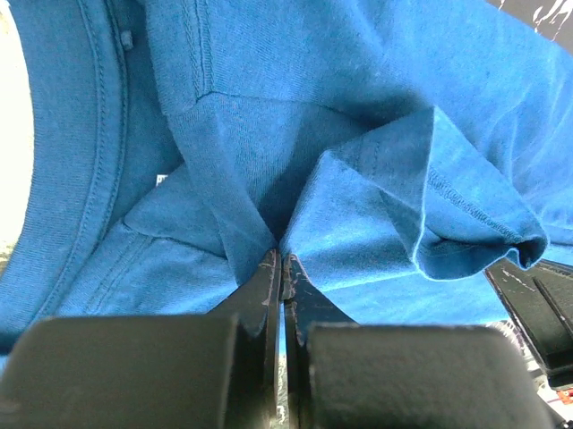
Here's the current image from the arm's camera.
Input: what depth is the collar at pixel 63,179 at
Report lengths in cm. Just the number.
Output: 11.9
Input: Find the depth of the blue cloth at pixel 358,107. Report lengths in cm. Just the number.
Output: 14.1
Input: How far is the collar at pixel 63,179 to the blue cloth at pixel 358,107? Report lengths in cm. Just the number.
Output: 11.3
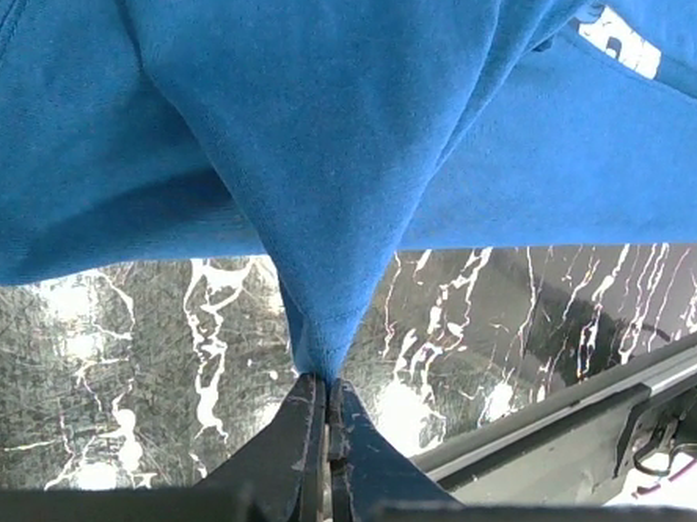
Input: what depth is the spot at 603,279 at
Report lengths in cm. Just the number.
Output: 40.5
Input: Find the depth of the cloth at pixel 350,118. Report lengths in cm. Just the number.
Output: 18.9
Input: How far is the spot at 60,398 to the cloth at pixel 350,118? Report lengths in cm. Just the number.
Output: 13.3
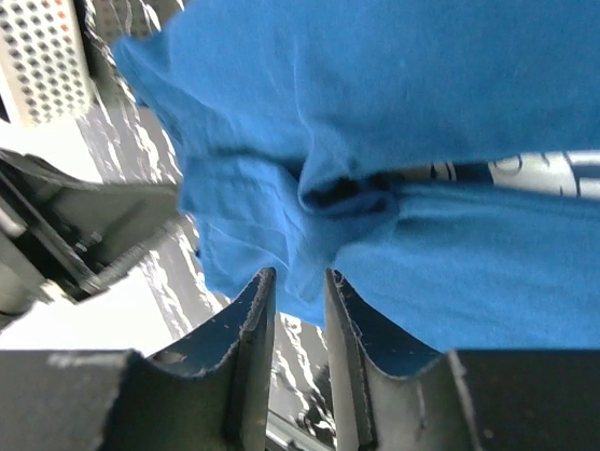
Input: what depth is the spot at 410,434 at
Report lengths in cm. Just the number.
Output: 4.7
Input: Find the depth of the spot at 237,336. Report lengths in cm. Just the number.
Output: 8.9
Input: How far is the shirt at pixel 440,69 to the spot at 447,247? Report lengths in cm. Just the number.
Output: 7.2
